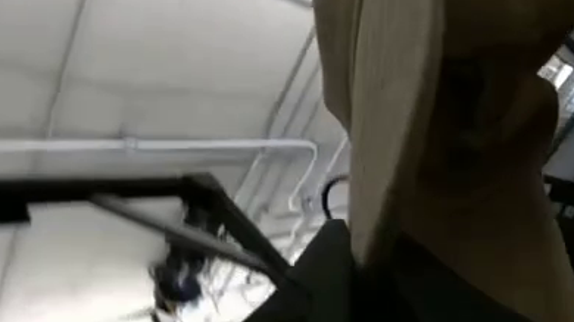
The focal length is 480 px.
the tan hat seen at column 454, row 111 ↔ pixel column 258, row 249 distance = 578 mm
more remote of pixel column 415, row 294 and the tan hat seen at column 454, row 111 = the tan hat seen at column 454, row 111
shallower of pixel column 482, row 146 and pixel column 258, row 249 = pixel column 482, row 146
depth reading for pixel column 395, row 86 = 90 mm
